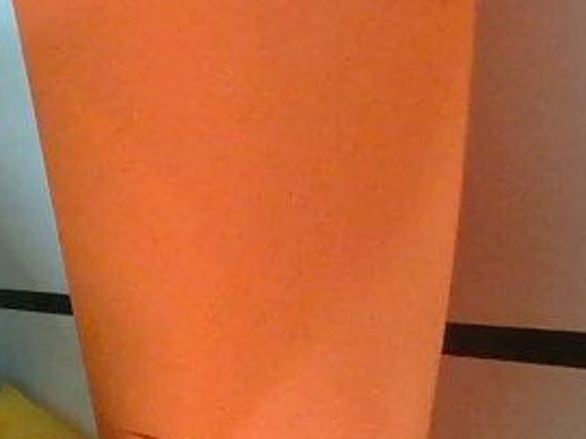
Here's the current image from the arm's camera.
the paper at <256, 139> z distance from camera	11.3 cm.
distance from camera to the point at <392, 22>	9.6 cm.
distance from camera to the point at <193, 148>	12.1 cm.
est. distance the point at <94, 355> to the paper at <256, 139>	5.8 cm.
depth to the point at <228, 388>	12.5 cm.
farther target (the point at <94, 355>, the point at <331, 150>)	The point at <94, 355>.
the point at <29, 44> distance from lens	14.8 cm.
